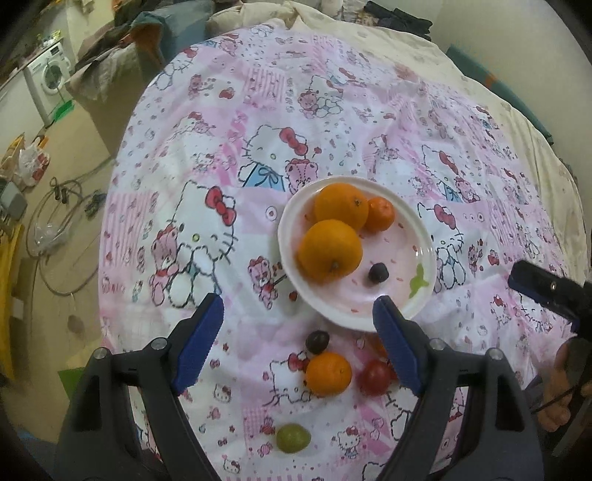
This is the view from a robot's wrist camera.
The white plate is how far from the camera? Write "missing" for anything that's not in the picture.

27.3 centimeters

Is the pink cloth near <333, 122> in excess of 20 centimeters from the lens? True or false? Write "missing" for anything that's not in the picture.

true

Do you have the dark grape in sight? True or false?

true

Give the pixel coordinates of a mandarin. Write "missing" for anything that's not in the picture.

<380, 214>

